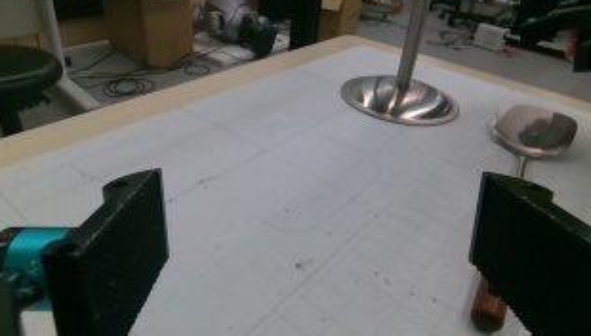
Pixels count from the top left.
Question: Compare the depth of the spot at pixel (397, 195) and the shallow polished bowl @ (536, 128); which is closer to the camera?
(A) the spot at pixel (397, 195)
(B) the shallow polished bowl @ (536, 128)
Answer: (A)

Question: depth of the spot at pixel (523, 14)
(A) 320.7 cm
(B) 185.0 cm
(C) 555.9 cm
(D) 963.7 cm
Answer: (A)

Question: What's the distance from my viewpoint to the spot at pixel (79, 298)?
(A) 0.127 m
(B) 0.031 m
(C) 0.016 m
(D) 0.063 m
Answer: (D)

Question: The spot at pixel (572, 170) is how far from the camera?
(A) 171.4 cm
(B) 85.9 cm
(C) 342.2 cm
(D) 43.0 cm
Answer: (D)

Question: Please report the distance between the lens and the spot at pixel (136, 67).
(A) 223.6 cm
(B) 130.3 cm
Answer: (A)

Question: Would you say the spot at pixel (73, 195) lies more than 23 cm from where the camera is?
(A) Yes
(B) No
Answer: (A)

